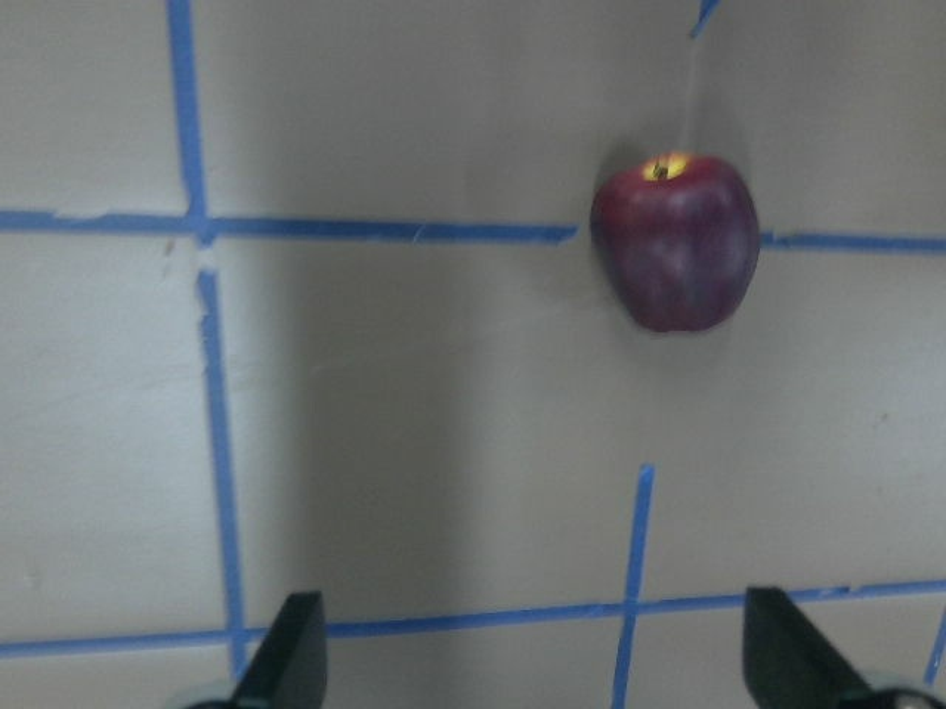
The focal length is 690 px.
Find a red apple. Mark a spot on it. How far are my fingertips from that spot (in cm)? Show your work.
Where the fingertips would meet: at (530, 602), depth ≈ 16.0 cm
Red apple: at (674, 225), depth ≈ 29.6 cm
Ahead = object depth − fingertip depth = 29.6 − 16.0 = 13.6 cm
Right of the fingertips ≈ 7.3 cm
Down from the fingertips ≈ -11.5 cm
Distance = √(ahead² + right² + down²) = √(13.6² + 7.3² + (-11.5)²) = 19.2 cm
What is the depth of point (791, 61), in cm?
34.4
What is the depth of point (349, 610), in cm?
40.5
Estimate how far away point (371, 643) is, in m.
0.415
